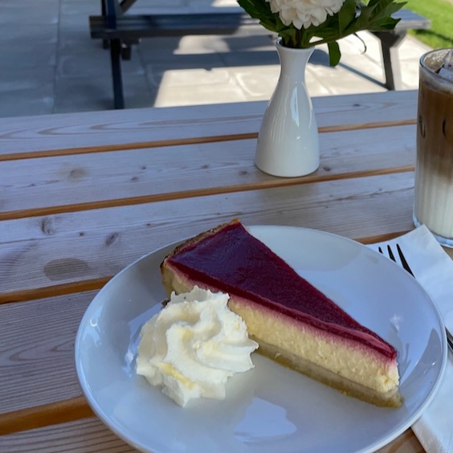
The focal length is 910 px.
Check the photo: how much farther is the point at (381,168) than the whipped cream dollop located at (193,346)? 0.233 m
Check the photo: how much farther is the point at (204,117) than the point at (34,383)? 0.293 m
Need depth of the point at (347,365) from the camera. 0.496 m
Based on this photo, what's the distance between the point at (204,117) and the whipped cream dollop located at (193,346)? 0.338 m
